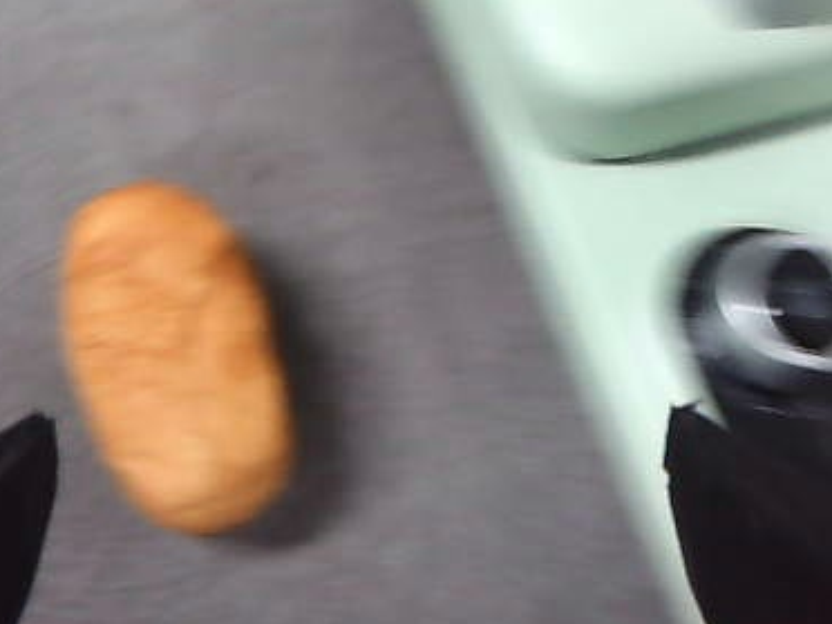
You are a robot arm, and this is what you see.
From the fingertips, the distance to the potato at <180, 390> comes to 13.4 centimeters.
